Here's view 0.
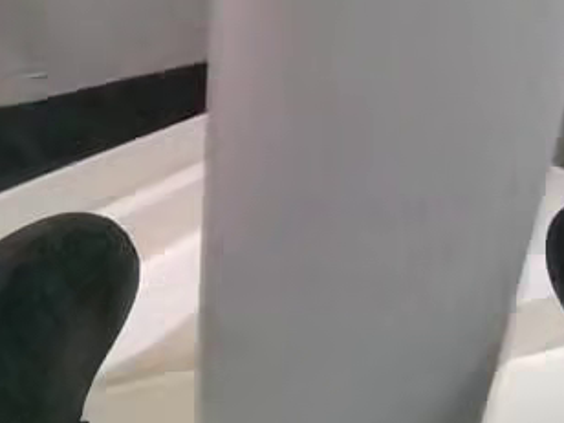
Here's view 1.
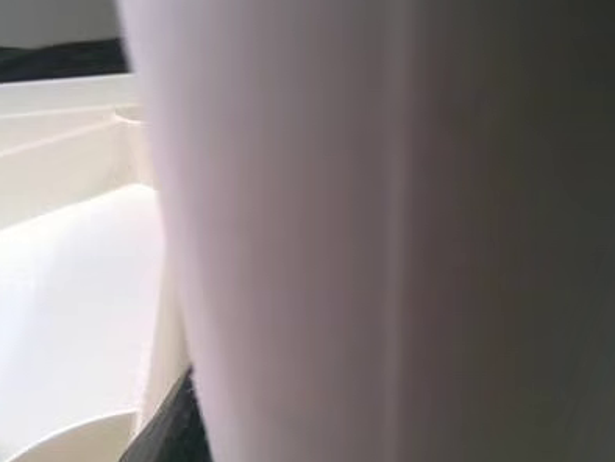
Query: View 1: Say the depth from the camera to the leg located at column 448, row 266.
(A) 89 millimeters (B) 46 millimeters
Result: B
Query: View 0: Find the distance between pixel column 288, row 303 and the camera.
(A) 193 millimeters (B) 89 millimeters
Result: B
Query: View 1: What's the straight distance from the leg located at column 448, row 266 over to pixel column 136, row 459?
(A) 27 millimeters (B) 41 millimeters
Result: B
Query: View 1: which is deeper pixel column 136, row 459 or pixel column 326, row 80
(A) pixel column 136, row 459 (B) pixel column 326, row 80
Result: A
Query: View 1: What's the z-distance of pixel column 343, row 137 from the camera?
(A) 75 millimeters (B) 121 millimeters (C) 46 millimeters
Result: C
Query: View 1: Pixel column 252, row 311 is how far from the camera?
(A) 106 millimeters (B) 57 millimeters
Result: B
